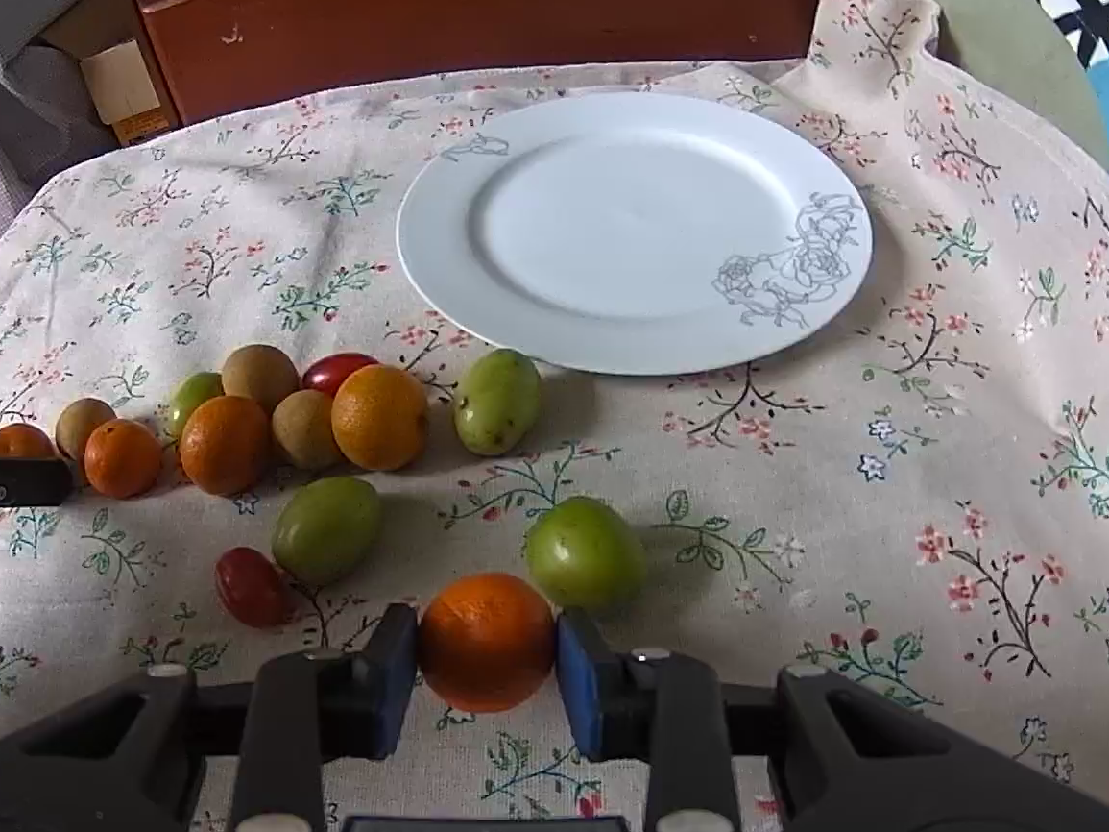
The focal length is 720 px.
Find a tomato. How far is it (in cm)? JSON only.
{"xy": [250, 586], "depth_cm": 19.8}
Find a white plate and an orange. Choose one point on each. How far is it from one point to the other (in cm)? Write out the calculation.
White plate: pixel (628, 234), depth: about 28.9 cm
Orange: pixel (490, 633), depth: about 13.0 cm
Difference in the image plane: about 14.0 cm
Depth difference = 28.9 - 13.0 = 15.9 cm
Distance = sqrt(difference in the image plane^2 + depth difference^2) = sqrt(14.0^2 + 15.9^2) = 21.2 cm
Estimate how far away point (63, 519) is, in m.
0.241
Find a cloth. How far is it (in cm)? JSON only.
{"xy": [985, 499], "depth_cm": 18.7}
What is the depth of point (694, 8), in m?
0.341
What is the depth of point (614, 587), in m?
0.177
